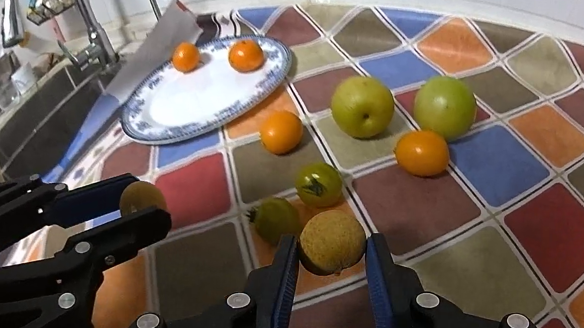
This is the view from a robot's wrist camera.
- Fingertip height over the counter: 5.1 cm
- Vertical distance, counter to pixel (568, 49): 4.1 cm
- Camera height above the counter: 16.9 cm
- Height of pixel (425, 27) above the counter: 2.9 cm
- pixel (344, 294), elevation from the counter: 0.0 cm
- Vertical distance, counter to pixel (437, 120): 2.6 cm
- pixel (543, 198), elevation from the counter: 0.0 cm
